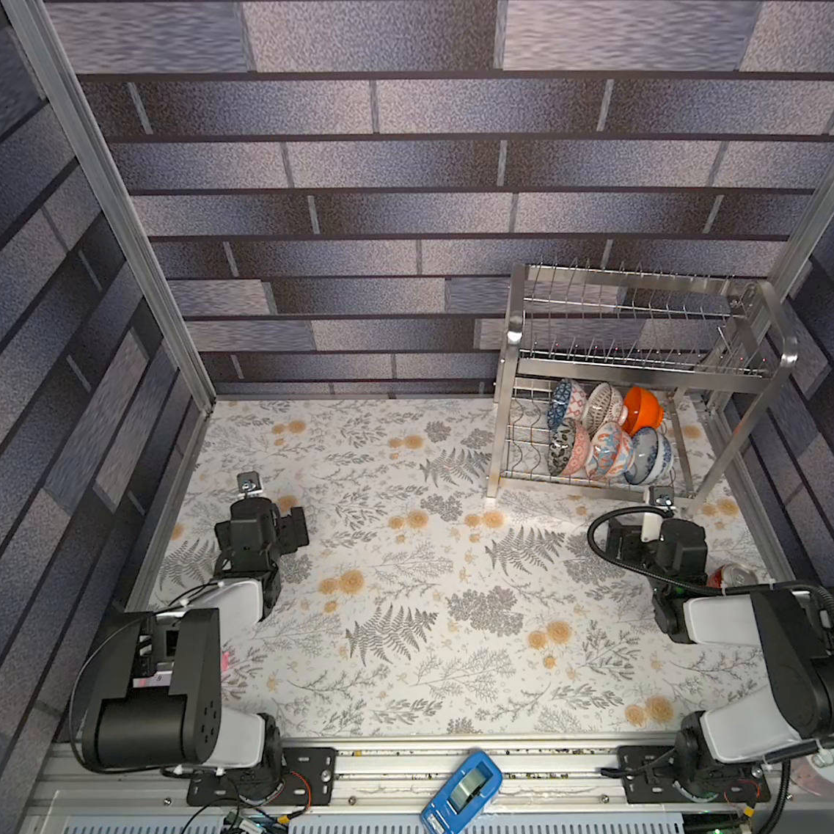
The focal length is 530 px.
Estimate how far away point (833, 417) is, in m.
0.901
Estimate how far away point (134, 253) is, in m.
0.961
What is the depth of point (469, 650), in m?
0.873
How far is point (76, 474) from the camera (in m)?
0.824
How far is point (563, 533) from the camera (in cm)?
101.1
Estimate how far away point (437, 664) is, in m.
0.860
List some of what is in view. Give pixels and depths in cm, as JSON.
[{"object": "white lattice pattern bowl", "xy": [598, 403], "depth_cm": 115.8}, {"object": "black white floral bowl", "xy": [560, 439], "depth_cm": 109.4}, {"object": "blue floral rim bowl", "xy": [648, 458], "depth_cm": 106.3}, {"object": "red blue floral bowl", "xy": [610, 449], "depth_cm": 107.6}, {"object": "orange bowl", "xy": [642, 409], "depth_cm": 106.1}, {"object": "blue dotted pattern bowl", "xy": [562, 394], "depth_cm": 116.1}]
